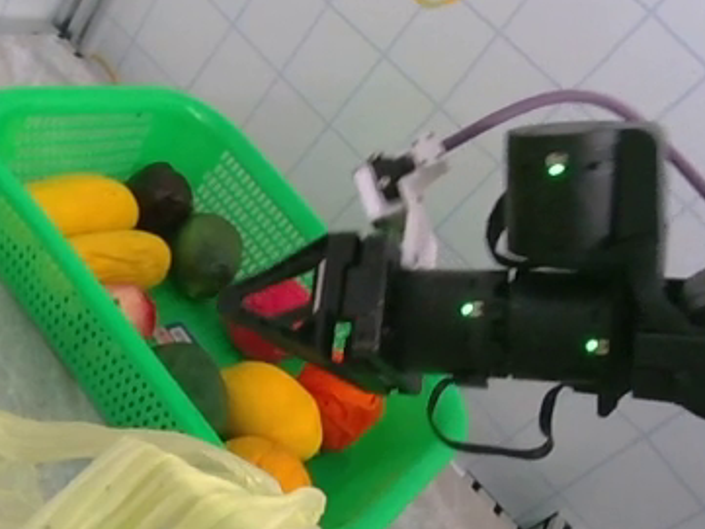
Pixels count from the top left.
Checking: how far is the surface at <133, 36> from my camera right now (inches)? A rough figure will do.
33
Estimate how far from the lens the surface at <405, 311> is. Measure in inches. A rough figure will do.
15
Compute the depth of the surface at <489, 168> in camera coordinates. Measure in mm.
718
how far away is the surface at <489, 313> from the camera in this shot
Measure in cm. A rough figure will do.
38
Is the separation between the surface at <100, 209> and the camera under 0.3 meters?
no
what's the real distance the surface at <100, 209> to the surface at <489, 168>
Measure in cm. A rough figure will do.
35
